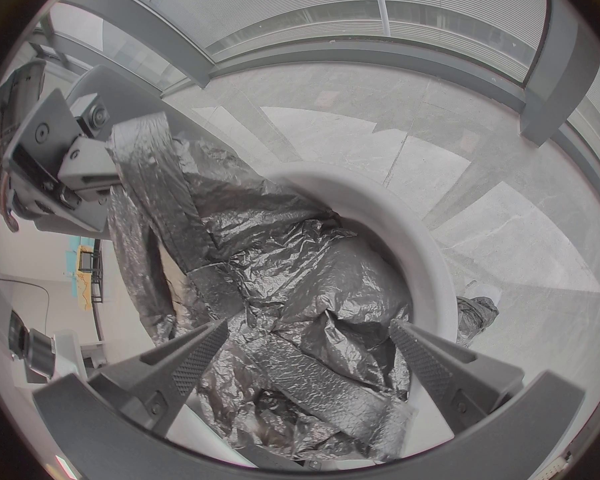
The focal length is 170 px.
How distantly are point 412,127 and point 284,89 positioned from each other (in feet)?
1.41

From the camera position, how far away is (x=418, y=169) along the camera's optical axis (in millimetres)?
287

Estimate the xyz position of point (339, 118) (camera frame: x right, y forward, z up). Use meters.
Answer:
(0.097, 0.372, 0.305)

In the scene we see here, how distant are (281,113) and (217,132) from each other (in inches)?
11.62

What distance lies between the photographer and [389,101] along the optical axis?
321mm

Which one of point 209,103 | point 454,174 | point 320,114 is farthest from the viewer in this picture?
point 209,103

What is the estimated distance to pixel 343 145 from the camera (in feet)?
1.18

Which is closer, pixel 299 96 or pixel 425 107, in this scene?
pixel 425 107

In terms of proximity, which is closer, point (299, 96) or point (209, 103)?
point (299, 96)

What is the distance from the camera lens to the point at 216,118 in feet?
1.98

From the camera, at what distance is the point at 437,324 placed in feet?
0.25

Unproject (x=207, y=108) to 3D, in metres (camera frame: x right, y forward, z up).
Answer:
(-0.462, 0.664, 0.647)

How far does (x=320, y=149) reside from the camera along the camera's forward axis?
0.38 meters

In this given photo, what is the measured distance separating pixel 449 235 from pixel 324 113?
0.41m

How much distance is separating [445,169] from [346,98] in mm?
310

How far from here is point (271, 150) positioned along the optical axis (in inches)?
17.35

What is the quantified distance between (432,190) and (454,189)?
0.05 meters

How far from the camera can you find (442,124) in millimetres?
267

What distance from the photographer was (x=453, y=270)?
24.2cm

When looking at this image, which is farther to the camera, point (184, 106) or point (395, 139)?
point (184, 106)

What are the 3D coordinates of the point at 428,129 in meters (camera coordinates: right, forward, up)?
(0.282, 0.281, 0.244)

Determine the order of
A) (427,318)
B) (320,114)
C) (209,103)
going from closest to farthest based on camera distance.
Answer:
(427,318) → (320,114) → (209,103)

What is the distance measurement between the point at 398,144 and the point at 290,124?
29.4cm
